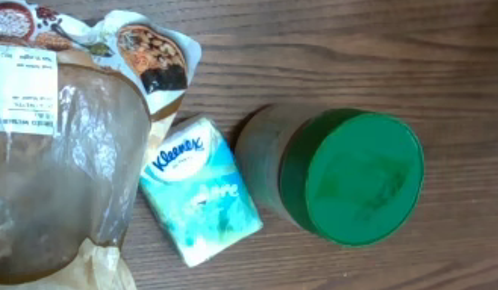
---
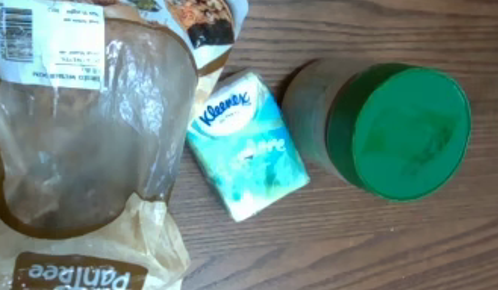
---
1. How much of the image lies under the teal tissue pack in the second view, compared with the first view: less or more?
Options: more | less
more
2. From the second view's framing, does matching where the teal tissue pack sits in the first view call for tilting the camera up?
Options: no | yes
yes
